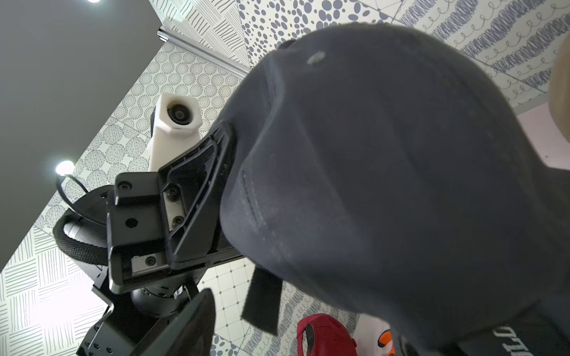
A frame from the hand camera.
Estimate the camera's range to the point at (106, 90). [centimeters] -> 75.9 cm.
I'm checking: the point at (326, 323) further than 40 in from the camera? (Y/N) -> N.
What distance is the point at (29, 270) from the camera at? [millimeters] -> 709 mm.
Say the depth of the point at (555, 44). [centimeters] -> 29.4 cm.
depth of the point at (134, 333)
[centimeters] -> 22.8 cm.
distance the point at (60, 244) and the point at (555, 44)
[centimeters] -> 61.1 cm.
